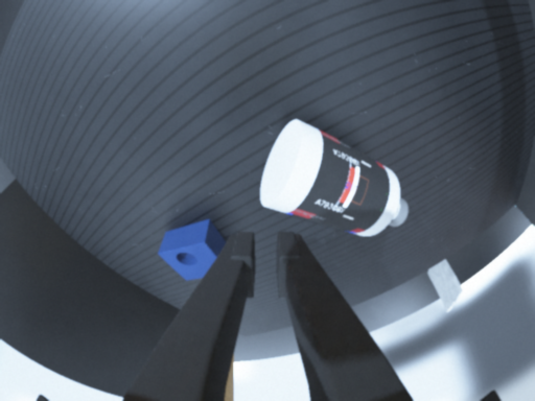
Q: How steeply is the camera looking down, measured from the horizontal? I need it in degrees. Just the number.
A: 52
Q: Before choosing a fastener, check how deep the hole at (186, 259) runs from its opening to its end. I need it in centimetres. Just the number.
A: 1.0
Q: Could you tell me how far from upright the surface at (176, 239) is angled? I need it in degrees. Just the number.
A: 0
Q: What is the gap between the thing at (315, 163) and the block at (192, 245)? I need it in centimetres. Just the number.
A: 7.6
